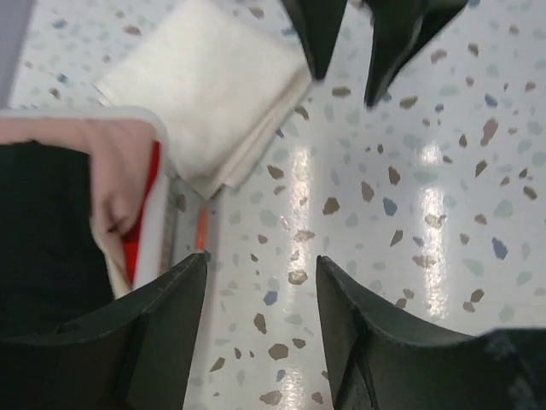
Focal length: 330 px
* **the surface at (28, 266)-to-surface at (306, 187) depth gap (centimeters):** 12
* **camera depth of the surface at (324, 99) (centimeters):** 36
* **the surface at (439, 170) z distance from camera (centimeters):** 33
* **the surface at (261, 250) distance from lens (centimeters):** 34
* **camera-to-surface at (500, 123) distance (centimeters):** 33
